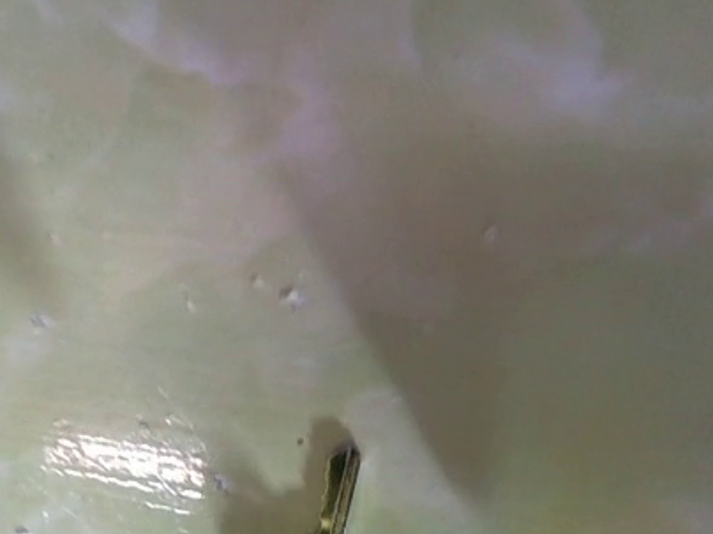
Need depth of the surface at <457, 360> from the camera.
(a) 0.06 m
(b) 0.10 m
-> (b)
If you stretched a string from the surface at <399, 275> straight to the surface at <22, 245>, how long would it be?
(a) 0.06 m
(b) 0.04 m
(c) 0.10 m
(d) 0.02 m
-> (a)
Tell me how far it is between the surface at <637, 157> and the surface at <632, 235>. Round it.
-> 0.01 m
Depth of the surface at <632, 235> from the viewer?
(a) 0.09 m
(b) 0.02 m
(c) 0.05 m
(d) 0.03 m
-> (a)
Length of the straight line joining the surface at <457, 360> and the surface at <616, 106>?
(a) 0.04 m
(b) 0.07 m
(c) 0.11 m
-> (a)
